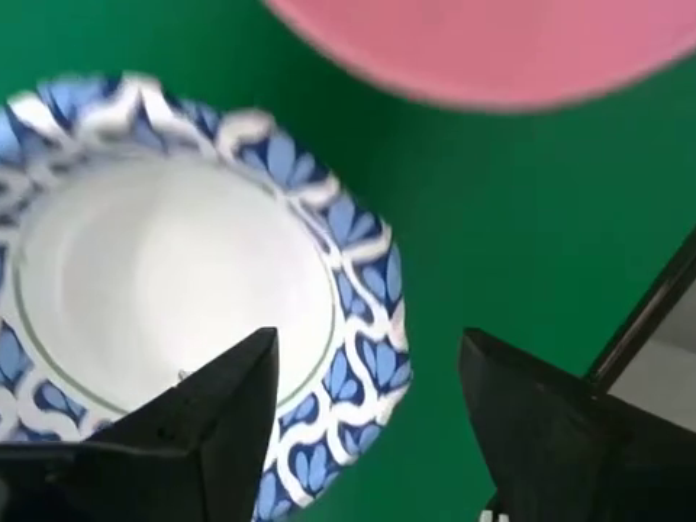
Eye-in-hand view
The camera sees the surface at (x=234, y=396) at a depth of 7.0 cm.
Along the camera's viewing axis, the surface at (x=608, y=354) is 23.4 cm out.
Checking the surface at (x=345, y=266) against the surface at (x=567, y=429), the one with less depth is the surface at (x=567, y=429).
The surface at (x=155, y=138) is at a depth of 13.4 cm.
